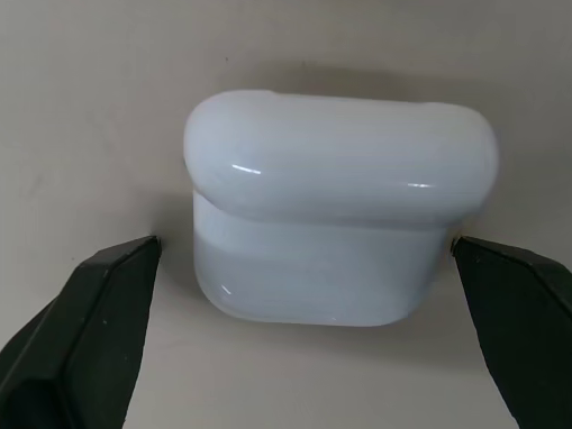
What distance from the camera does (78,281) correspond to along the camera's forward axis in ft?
0.234

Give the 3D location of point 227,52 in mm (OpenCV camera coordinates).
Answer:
(-11, -30, 83)

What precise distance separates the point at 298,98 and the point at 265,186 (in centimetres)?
1.6

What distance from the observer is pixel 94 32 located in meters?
0.079

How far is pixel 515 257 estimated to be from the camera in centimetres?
7.9

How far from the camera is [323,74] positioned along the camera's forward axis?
8.3 centimetres

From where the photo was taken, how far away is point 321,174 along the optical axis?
6.7 centimetres

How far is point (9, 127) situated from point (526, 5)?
98mm

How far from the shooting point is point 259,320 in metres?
0.091

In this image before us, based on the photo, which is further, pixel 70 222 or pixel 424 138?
pixel 70 222

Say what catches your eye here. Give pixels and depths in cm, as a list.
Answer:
- white case (337,222): 7.5 cm

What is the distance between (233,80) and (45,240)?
0.054 metres

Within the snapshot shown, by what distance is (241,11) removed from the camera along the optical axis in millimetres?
78

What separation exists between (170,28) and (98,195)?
0.037 meters

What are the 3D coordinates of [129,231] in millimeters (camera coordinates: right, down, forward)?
(-34, 4, 95)

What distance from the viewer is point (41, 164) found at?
0.090 metres

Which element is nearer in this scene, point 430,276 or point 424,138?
point 424,138
